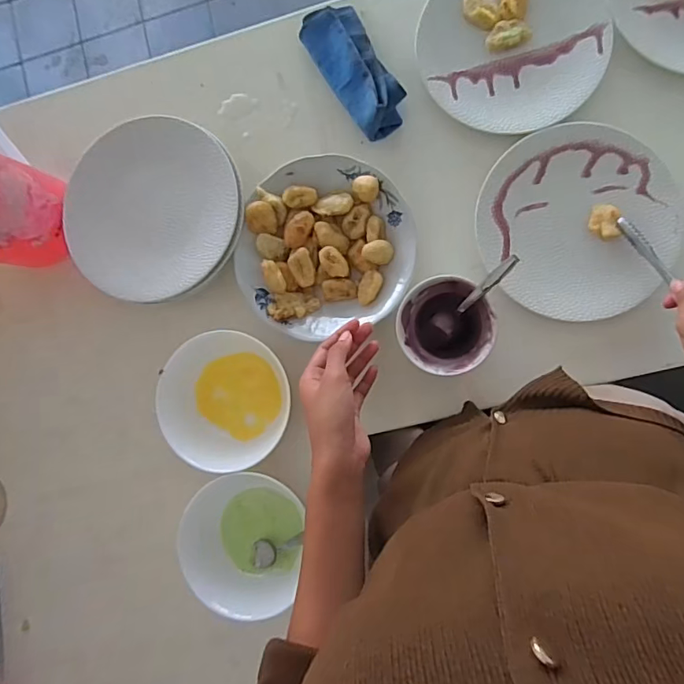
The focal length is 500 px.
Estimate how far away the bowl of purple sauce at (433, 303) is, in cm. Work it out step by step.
Edges: (444, 275), (444, 377)
Actual size ~ 10.7 cm
Size in pixels = 377 - 275 = 102 px
Distance from the camera = focal length * actual size / size in pixels = 500 * 10.7 / 102 = 52.5 cm
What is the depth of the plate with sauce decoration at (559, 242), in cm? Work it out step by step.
Edges: (474, 222), (683, 222)
Actual size ~ 22.0 cm
Size in pixels = 683 - 474 = 209 px
Distance from the camera = focal length * actual size / size in pixels = 500 * 22.0 / 209 = 52.6 cm
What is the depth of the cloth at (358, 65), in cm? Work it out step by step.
Edges: (316, 9), (393, 132)
Actual size ~ 16.1 cm
Size in pixels = sqrt((393 - 316)**2 + (132 - 9)**2) = 145 px
Distance from the camera = focal length * actual size / size in pixels = 500 * 16.1 / 145 = 55.5 cm
